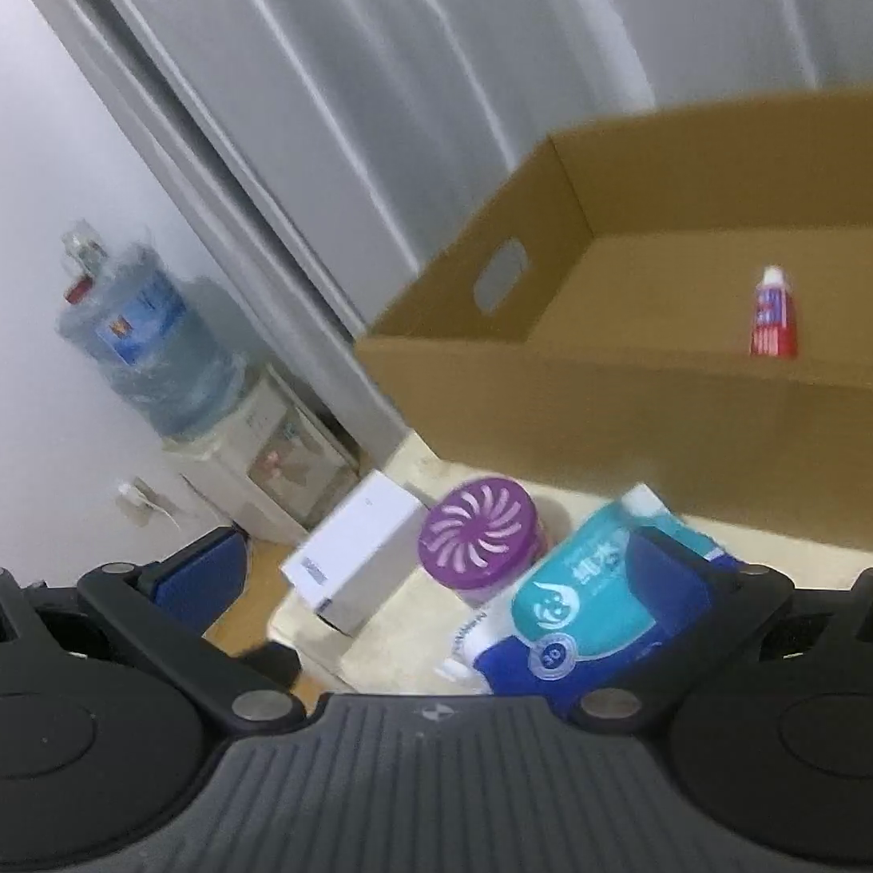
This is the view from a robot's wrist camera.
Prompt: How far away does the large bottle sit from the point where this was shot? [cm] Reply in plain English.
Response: Estimated at 104.1 centimeters.

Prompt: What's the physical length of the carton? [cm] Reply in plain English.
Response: 9.5 centimeters.

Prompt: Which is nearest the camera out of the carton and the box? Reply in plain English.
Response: The box.

